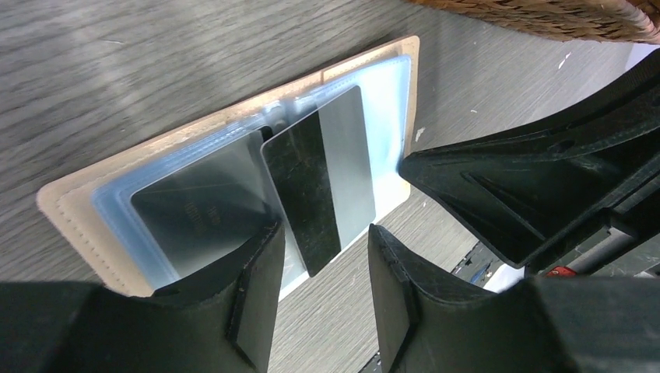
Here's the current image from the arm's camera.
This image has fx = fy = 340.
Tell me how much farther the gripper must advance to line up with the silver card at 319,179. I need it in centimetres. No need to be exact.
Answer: 2
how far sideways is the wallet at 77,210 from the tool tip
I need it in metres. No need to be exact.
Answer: 0.07 to the left
